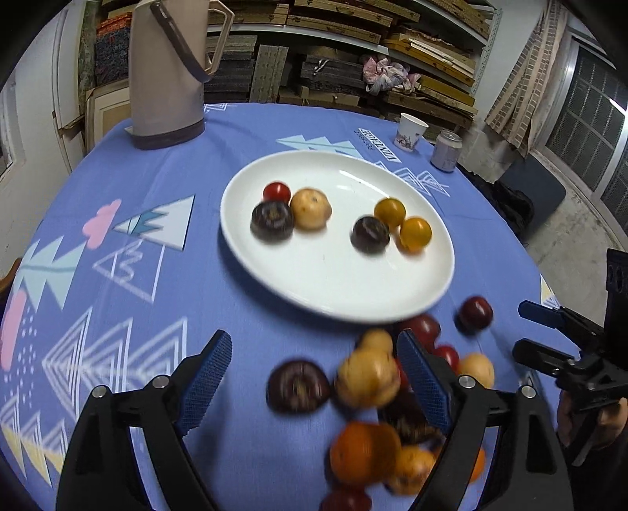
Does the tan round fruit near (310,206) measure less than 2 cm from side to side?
No
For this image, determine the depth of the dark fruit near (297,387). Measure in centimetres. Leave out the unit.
14.3
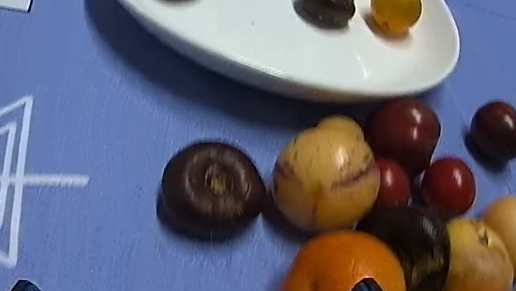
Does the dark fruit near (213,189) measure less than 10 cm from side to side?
Yes
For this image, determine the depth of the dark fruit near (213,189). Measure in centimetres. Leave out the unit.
16.8
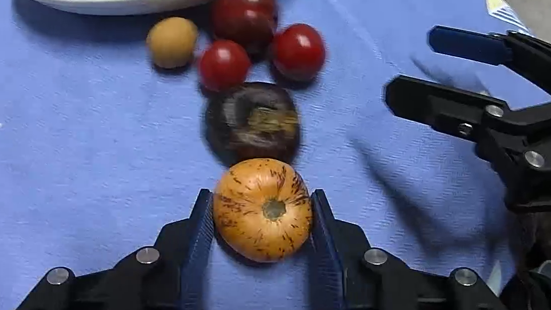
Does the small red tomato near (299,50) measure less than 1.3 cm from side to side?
No
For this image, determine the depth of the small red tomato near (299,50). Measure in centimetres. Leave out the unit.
15.6
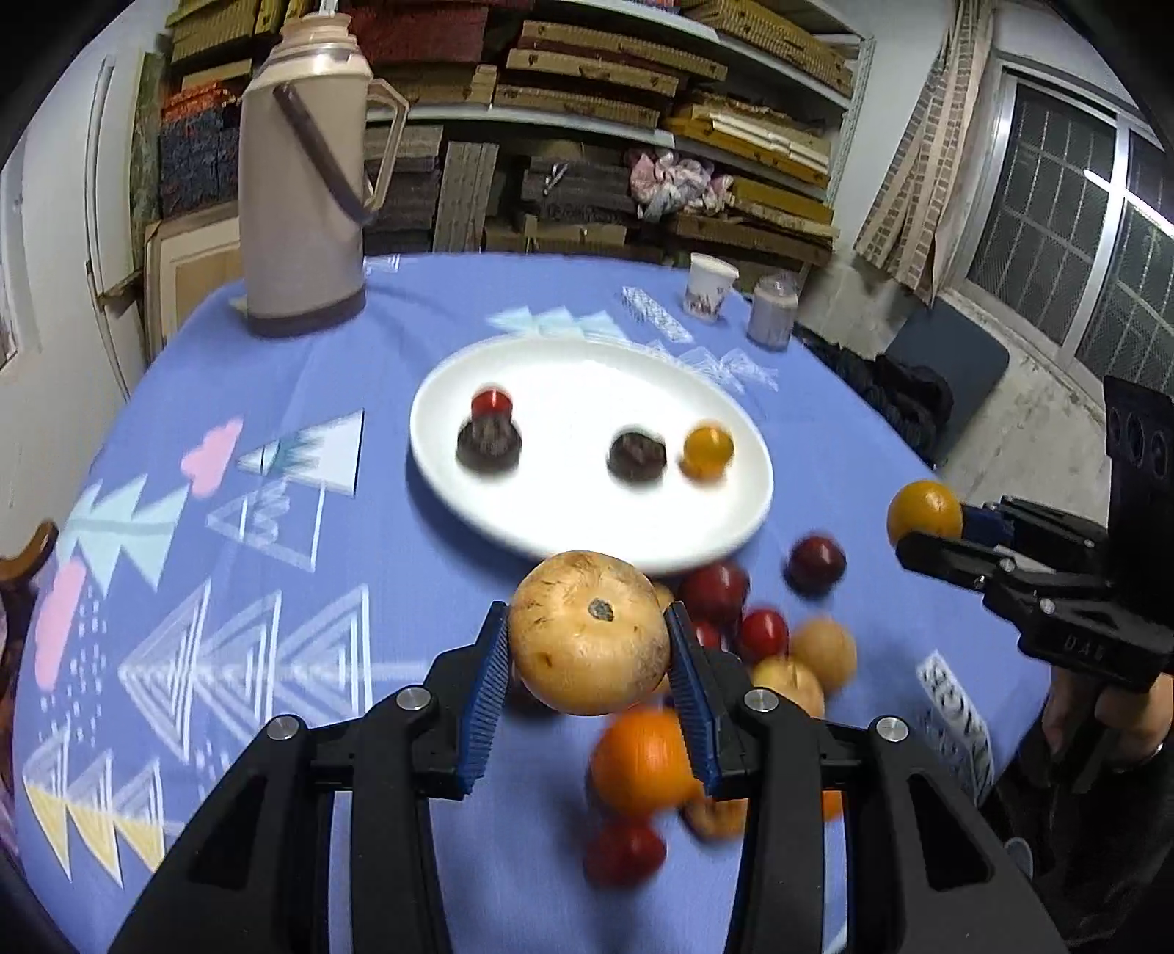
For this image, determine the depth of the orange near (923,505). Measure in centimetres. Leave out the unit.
14.8
